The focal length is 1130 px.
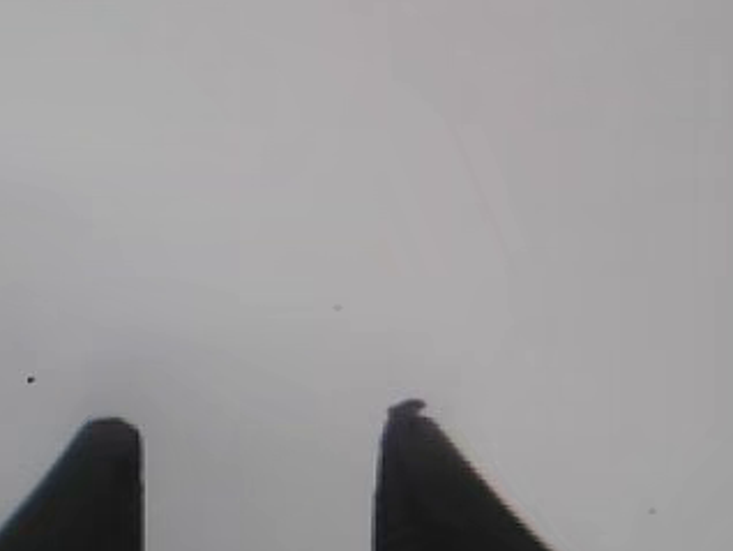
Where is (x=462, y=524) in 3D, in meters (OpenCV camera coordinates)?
(0.008, 0.020, 0.096)

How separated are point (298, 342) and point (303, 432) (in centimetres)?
2.2

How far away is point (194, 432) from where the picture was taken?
0.270 m

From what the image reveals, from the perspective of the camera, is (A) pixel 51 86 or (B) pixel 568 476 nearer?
(A) pixel 51 86

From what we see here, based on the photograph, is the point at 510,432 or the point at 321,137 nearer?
the point at 321,137

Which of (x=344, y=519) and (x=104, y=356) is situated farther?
(x=344, y=519)

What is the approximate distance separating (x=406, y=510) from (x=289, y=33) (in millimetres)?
185

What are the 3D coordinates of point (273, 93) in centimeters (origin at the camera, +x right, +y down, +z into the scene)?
(-2.2, -4.4, 26.9)

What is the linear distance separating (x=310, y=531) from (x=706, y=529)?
0.109 meters

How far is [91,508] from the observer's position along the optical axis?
0.096 m

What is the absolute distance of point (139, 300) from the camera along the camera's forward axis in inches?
10.36

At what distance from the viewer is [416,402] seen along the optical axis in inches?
11.33

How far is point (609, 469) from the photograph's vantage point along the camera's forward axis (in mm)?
307

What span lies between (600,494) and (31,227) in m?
0.161

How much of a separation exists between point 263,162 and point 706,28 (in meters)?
0.123

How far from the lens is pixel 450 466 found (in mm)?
108

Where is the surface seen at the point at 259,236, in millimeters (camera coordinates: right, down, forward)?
(-26, -9, 271)

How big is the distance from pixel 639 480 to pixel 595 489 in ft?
0.041

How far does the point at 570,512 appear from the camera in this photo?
0.998ft

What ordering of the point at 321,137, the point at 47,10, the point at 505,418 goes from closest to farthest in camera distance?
the point at 47,10 → the point at 321,137 → the point at 505,418

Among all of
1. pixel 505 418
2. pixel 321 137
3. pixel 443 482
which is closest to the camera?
pixel 443 482

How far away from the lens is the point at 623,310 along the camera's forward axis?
0.997ft

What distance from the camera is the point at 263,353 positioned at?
27.4 cm
